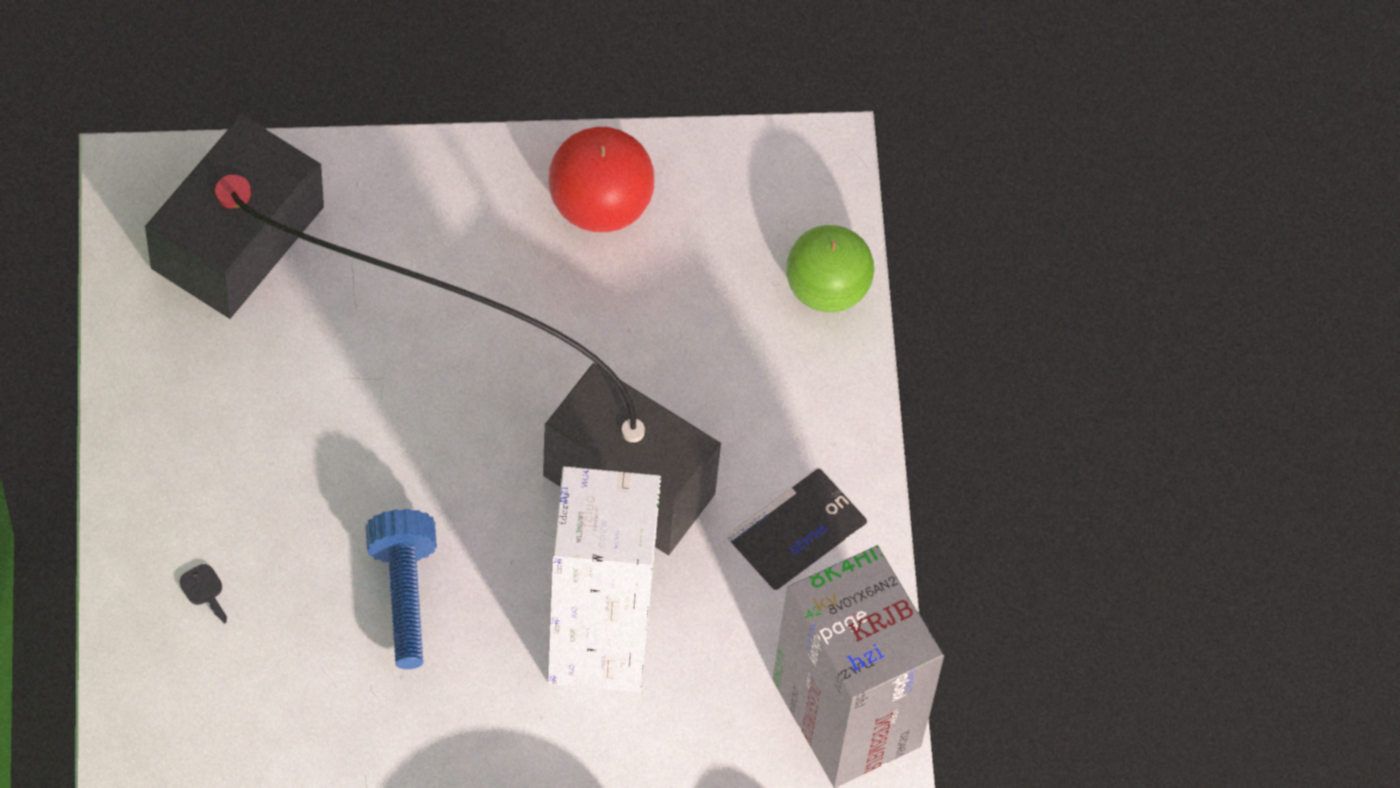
1. Checking: how far is the key seen at <203, 588> from my camera right now?
2.91m
2. Checking: how far is the box seen at <856, 666> from my camera right now?
2.74m
3. Checking: how far is the spot at <895, 740> from my camera right now?
2.85m
4. Checking: how far is the bolt seen at <402, 554> from my camera right now?
2.90m
5. Checking: how far is the spot at <557, 687> from my camera right now?
2.89m
6. Checking: how far is the spot at <572, 623> from my camera right now?
2.80m
7. Now find how far the bolt seen at <402, 554> is from the key seen at <203, 588>.
0.14m
